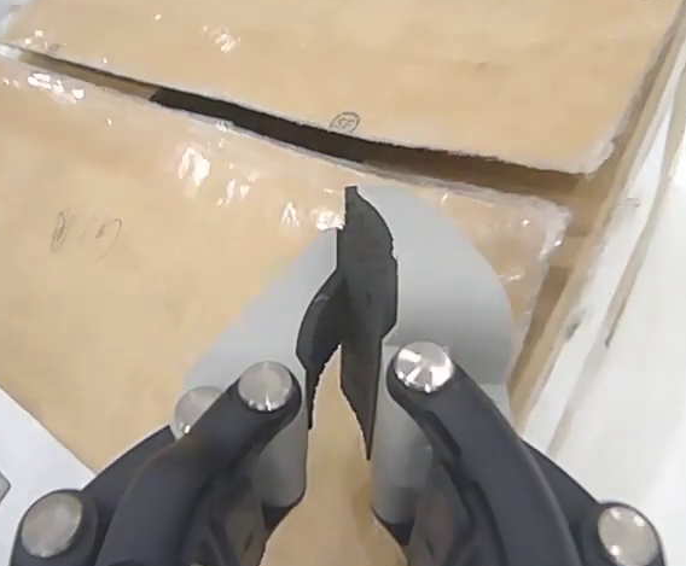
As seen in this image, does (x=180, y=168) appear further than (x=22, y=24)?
No

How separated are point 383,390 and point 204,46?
0.20 m

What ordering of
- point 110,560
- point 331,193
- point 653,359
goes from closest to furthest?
1. point 110,560
2. point 331,193
3. point 653,359

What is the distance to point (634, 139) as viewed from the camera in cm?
15.9

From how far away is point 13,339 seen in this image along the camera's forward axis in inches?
8.39

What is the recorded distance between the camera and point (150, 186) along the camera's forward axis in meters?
0.21

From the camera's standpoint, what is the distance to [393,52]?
0.20 metres

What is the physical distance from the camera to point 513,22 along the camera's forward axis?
0.18 m

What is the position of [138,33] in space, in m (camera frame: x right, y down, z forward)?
(-0.095, -0.115, 0.256)

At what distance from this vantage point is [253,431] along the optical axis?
81mm

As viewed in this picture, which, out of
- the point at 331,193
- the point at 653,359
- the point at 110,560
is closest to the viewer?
the point at 110,560

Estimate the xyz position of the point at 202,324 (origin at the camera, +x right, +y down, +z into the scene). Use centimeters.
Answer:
(-4.5, 1.2, 18.2)

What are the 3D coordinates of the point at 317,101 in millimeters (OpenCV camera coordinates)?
(-10, -64, 198)

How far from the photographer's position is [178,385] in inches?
7.01

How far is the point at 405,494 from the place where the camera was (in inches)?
3.66

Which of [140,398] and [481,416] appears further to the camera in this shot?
[140,398]

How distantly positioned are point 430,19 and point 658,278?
18.5 cm

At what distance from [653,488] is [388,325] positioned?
0.22m

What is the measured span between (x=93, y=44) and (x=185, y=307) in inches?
6.38

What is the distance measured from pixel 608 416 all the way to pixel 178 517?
0.833ft

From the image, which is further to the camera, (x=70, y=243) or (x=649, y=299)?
(x=649, y=299)

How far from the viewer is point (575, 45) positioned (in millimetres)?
169

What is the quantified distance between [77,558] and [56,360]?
0.487 ft
